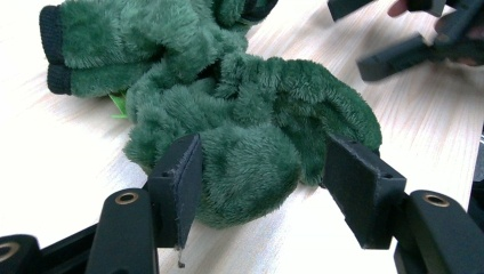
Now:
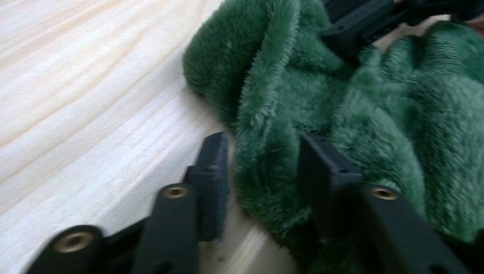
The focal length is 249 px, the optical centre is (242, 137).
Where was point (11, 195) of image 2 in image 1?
out of view
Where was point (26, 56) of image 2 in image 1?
out of view
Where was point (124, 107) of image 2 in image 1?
hidden
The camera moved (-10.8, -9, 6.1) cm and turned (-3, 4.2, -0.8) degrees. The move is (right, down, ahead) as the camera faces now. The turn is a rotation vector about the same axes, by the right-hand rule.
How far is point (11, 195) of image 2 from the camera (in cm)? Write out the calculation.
Match in image 1: out of view, so can't triangulate
Depth ≈ 9.8 cm
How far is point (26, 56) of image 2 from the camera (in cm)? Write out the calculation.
Match in image 1: out of view, so can't triangulate
Depth ≈ 12.3 cm
